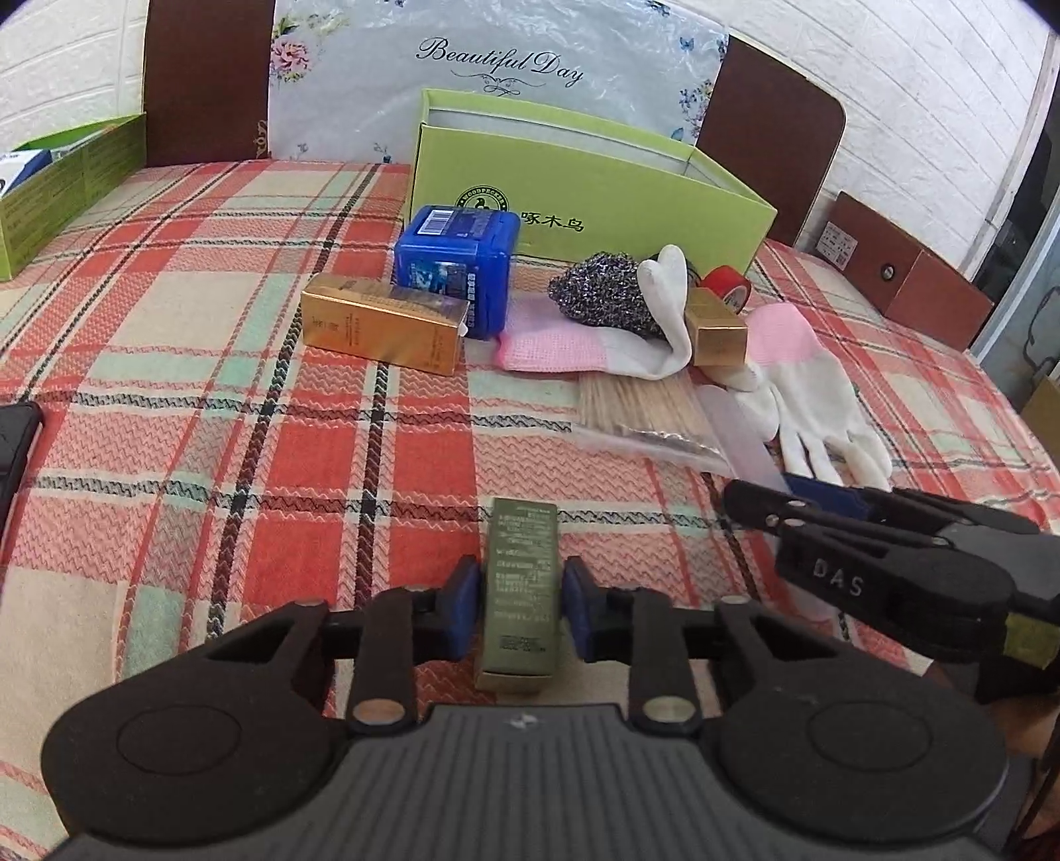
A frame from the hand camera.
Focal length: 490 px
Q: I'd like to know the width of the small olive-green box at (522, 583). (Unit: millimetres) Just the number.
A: 21
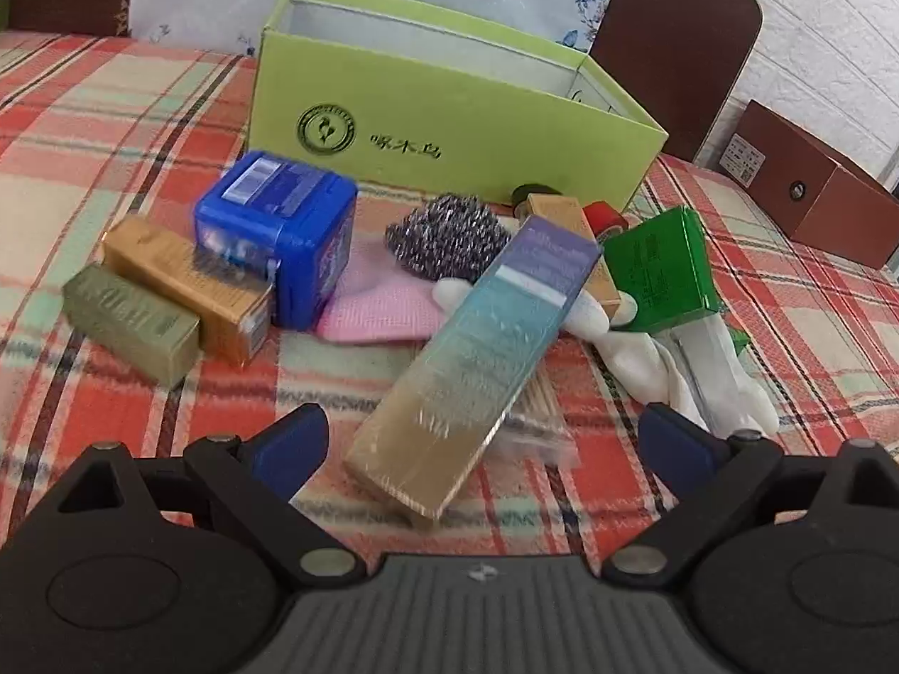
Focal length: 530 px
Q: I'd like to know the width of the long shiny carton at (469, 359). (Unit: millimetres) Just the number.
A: 38
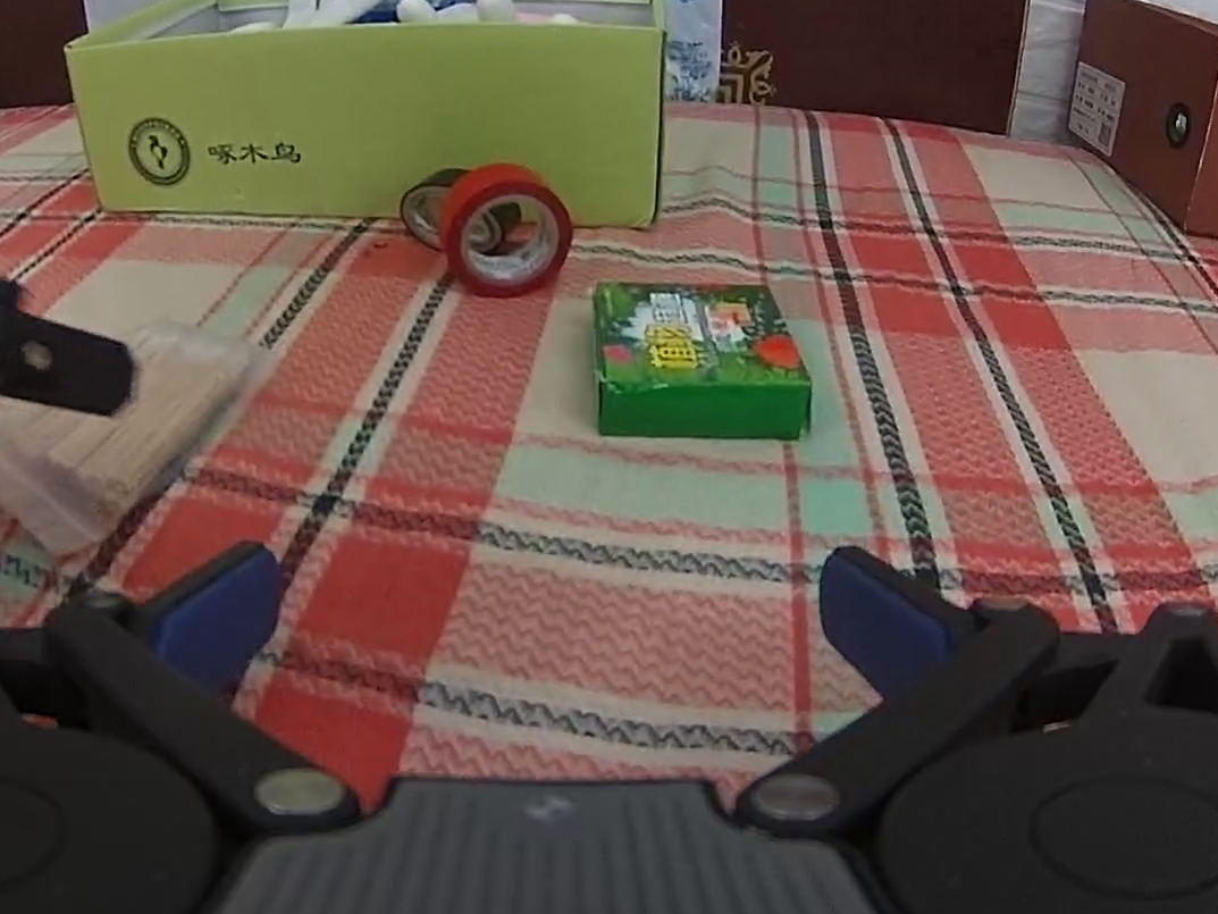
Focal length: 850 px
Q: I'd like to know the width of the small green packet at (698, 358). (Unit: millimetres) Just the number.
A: 62
